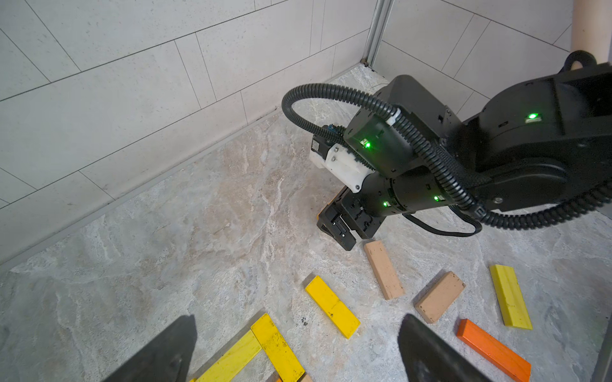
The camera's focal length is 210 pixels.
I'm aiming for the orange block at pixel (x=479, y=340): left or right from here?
right

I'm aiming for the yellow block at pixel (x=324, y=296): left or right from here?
right

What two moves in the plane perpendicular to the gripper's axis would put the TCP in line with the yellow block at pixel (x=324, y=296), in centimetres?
4.2 right / 18.4 down

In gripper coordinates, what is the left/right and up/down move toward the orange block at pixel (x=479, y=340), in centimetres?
27.2 right / 22.9 down

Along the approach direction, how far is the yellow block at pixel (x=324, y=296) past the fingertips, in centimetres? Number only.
16.8

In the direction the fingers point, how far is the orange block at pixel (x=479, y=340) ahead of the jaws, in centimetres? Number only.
13.3

